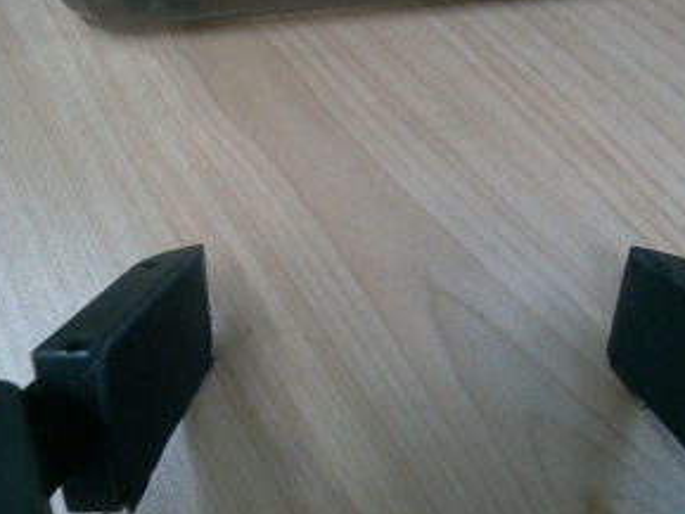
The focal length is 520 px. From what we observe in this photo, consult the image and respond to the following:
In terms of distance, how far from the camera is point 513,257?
0.11m

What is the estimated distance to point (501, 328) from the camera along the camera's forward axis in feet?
0.34

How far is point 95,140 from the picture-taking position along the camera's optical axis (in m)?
0.13

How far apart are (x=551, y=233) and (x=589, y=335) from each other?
0.078 feet

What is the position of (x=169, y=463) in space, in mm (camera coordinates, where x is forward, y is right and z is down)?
(93, -31, 37)

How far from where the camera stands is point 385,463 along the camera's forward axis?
9.2 cm

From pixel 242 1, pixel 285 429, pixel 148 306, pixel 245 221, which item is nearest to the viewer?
pixel 148 306

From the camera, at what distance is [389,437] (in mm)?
94

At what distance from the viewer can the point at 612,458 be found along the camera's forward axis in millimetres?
90

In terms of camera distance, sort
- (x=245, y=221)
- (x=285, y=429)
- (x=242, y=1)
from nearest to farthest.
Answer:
(x=285, y=429) < (x=245, y=221) < (x=242, y=1)

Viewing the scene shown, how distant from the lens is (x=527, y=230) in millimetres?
112

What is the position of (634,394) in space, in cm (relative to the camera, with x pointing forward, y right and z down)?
(9.5, 5.5, 2.6)

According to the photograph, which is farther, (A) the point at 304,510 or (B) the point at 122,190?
(B) the point at 122,190

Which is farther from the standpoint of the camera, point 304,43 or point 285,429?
point 304,43

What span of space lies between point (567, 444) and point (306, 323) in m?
0.05

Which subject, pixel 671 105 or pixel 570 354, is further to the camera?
pixel 671 105

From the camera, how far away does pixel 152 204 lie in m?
0.12

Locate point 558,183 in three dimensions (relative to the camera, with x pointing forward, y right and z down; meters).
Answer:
(0.118, 0.050, -0.017)

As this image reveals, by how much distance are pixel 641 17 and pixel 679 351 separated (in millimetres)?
114

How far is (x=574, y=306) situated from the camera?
104 mm

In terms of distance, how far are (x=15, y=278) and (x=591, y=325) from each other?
0.12 metres

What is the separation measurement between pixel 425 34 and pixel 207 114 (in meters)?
0.06

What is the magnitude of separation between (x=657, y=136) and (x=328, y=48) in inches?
3.46
